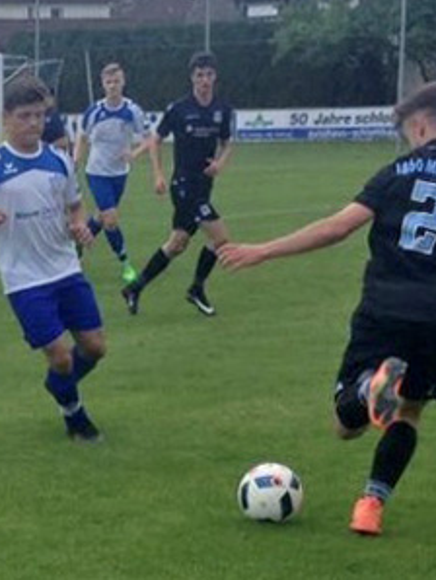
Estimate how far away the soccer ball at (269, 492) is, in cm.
743.0
